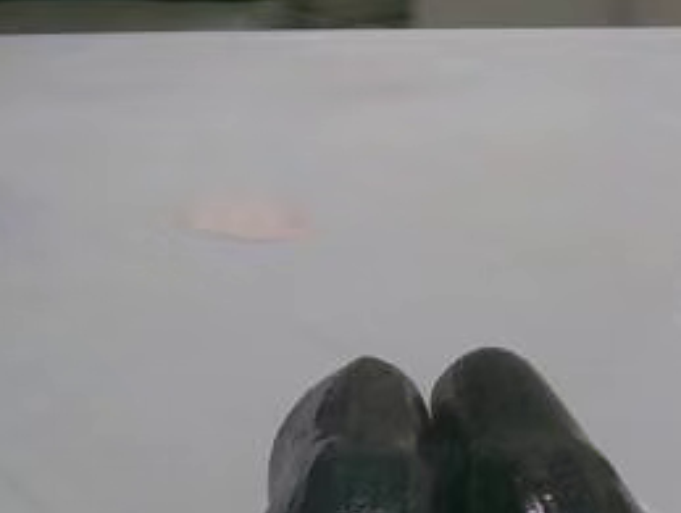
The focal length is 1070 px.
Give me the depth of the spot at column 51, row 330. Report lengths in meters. It's roughly 0.351 meters from the lens.
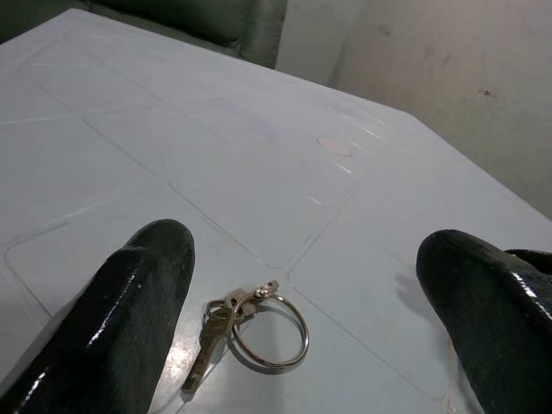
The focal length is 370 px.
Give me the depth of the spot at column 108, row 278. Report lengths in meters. It's roughly 0.068 meters from the lens.
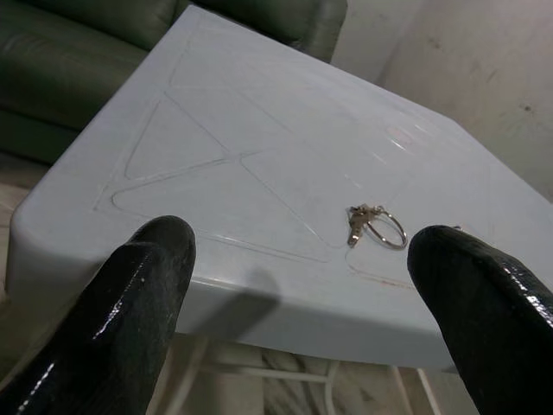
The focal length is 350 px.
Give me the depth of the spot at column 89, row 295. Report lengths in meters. It's roughly 0.062 meters from the lens.
